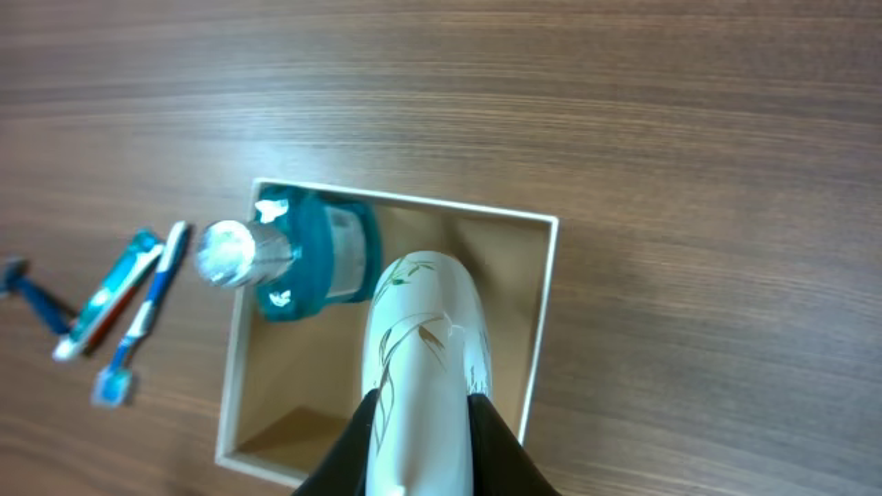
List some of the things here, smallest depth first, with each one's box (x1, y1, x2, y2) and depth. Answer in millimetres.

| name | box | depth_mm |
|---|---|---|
| teal mouthwash bottle | [196, 185, 382, 321] | 239 |
| white box | [216, 178, 558, 488] | 355 |
| toothpaste tube | [52, 229, 164, 361] | 404 |
| blue toothbrush | [92, 222, 189, 408] | 416 |

